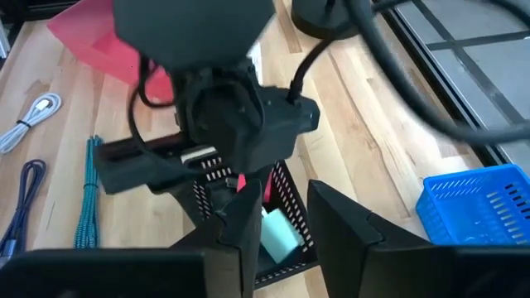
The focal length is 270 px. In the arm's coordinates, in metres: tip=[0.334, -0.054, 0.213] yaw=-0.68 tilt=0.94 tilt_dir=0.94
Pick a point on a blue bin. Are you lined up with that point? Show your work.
Blue bin: pixel (474, 202)
Going straight down, the gripper lands at: (286, 269)
Offset right in the picture ≈ 0.241 m
Offset up in the picture ≈ 0.084 m
Picture right, in the arm's axes = (cos(yaw), sin(yaw)) = (cos(-0.68), sin(-0.68)) = (0.778, -0.629)
Picture up, in the arm's axes = (-sin(yaw), cos(yaw)) = (0.629, 0.778)
Move = offset right * picture right + offset up * picture up = 0.241 * (0.778, -0.629) + 0.084 * (0.629, 0.778) = (0.240, -0.086) m
Target = tip + move = (0.334, -0.054) + (0.240, -0.086) = (0.574, -0.140) m
Distance to move = sqrt(0.240^2 + (-0.086)^2) = 0.255 m
Lined up (within 0.02 m)? 0.255 >= 0.02, so no
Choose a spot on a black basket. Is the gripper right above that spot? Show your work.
Black basket: pixel (210, 183)
Going straight down, the gripper lands at: (286, 269)
Offset right in the picture ≈ -0.096 m
Offset up in the picture ≈ 0.111 m
Picture right, in the arm's axes = (cos(yaw), sin(yaw)) = (cos(-0.68), sin(-0.68)) = (0.778, -0.629)
Picture up, in the arm's axes = (-sin(yaw), cos(yaw)) = (0.629, 0.778)
Move = offset right * picture right + offset up * picture up = -0.096 * (0.778, -0.629) + 0.111 * (0.629, 0.778) = (-0.005, 0.147) m
Target = tip + move = (0.334, -0.054) + (-0.005, 0.147) = (0.329, 0.093) m
Distance to move = sqrt((-0.005)^2 + 0.147^2) = 0.147 m
Lined up (within 0.02 m)? 0.147 >= 0.02, so no
